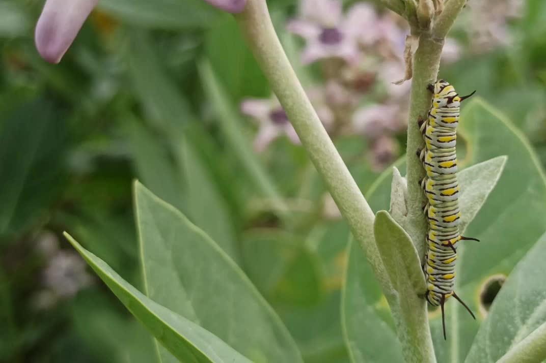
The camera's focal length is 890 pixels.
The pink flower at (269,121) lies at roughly 36.0 cm from the camera.
